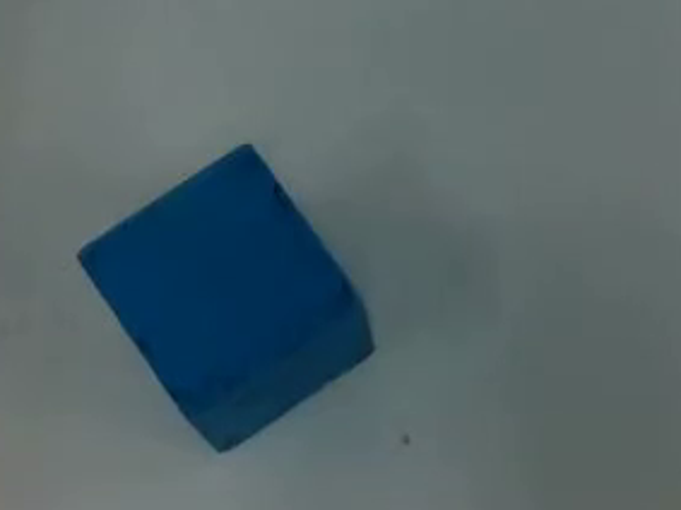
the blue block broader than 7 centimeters no
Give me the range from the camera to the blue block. roughly 33.8 centimeters
